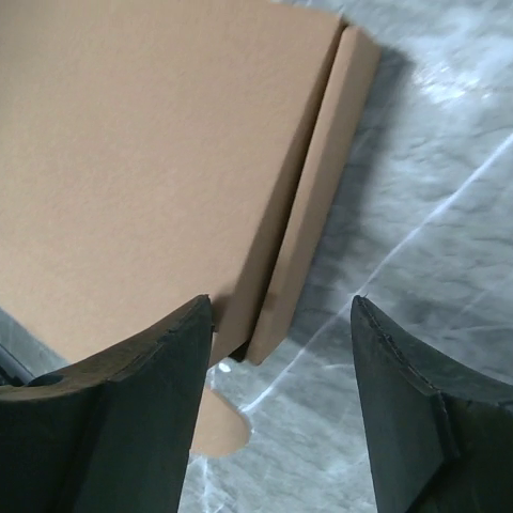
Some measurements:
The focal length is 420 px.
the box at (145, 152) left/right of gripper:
Left
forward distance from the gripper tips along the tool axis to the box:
5.6 centimeters
